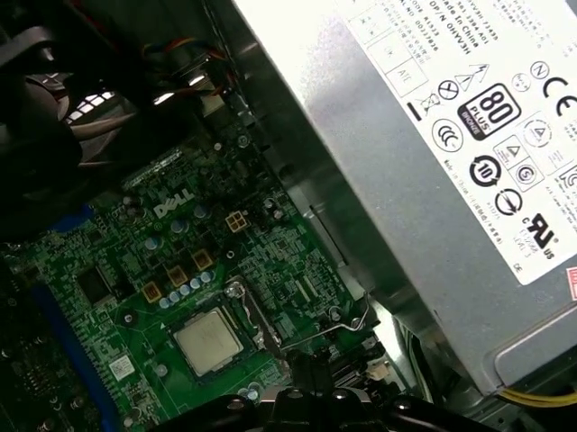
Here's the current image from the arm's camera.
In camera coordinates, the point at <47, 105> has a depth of 12.3 cm.
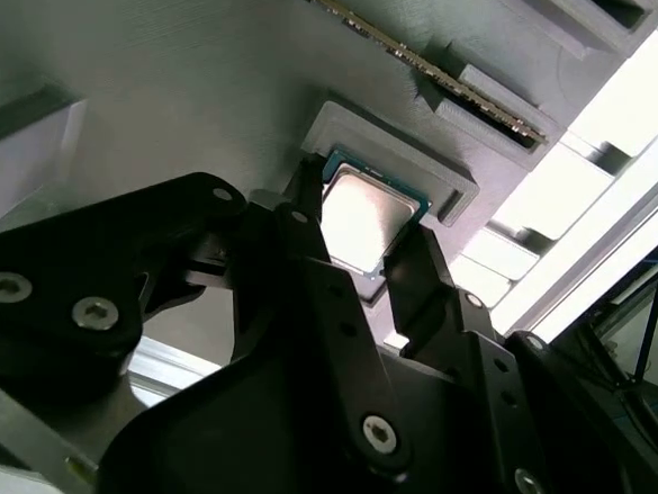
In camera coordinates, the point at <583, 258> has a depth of 18.3 cm.
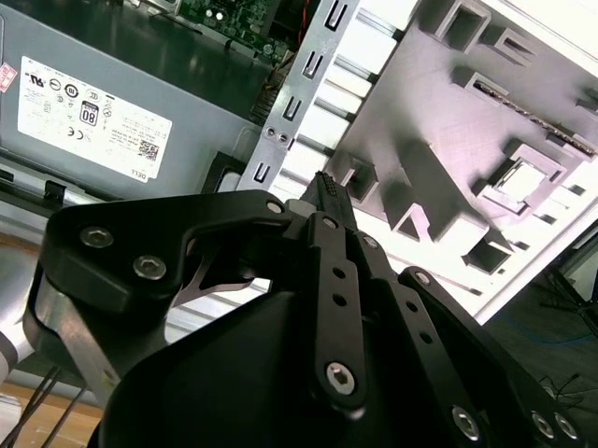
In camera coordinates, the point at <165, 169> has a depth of 21.1 cm.
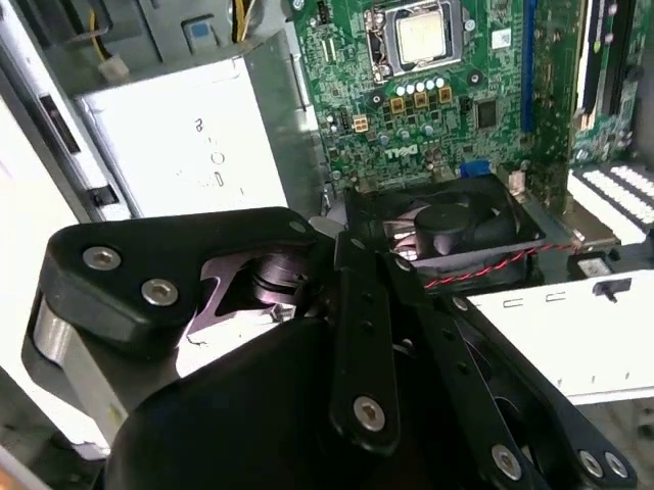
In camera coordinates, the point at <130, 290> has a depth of 7.1 cm.
